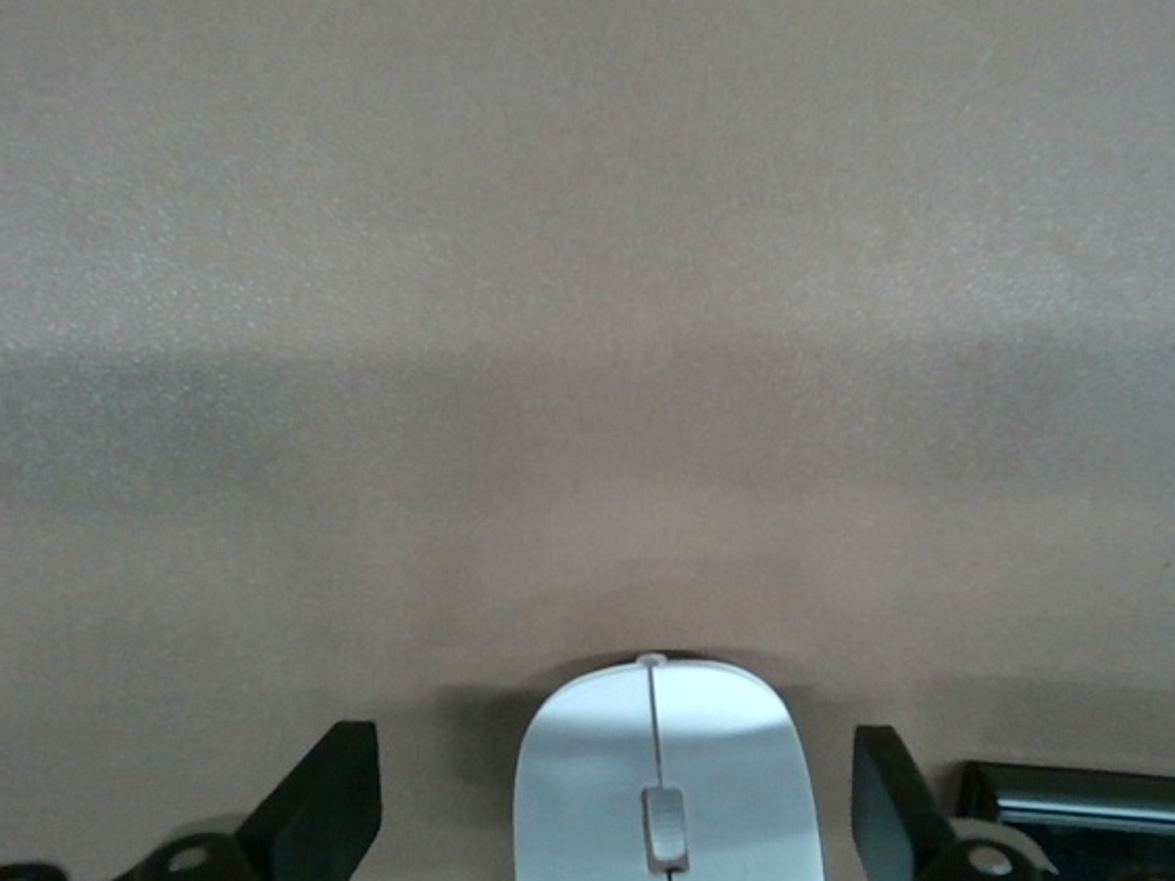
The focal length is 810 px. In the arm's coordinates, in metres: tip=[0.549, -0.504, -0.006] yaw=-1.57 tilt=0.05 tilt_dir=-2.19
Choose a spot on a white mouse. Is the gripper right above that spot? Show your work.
White mouse: pixel (661, 823)
Spot straight below the gripper: (616, 772)
Gap right in the picture ≈ 0.008 m
Gap up in the picture ≈ 0.001 m
Picture right, in the arm's axes = (cos(yaw), sin(yaw)) = (cos(-1.57), sin(-1.57)) = (0.001, -1.000)
Picture up, in the arm's axes = (-sin(yaw), cos(yaw)) = (1.000, 0.001)
Move = gap right * picture right + gap up * picture up = 0.008 * (0.001, -1.000) + 0.001 * (1.000, 0.001) = (0.001, -0.008) m
New position = tip + move = (0.549, -0.504) + (0.001, -0.008) = (0.550, -0.512) m
Length of the move = sqrt(0.001^2 + (-0.008)^2) = 0.008 m
Lined up (within 0.02 m)? 0.008 < 0.02, so yes
